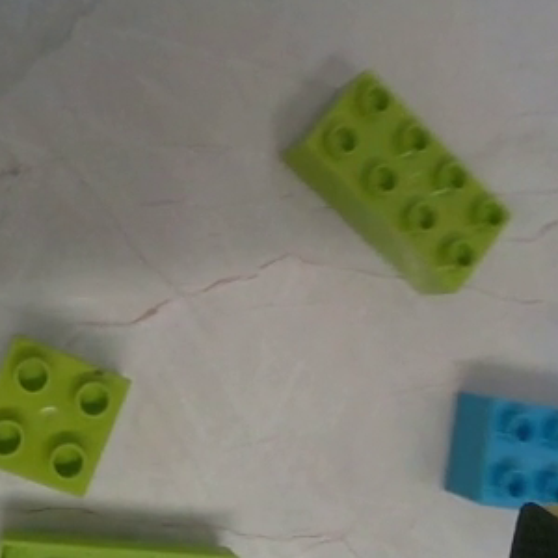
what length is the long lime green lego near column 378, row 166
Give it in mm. 61 mm.
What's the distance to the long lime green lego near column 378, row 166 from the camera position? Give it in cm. 20.4 cm.
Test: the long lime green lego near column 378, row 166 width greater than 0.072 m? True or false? False.
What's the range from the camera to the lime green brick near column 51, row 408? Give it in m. 0.179 m.
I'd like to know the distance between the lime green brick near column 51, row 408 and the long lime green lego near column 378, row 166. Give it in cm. 11.0 cm.
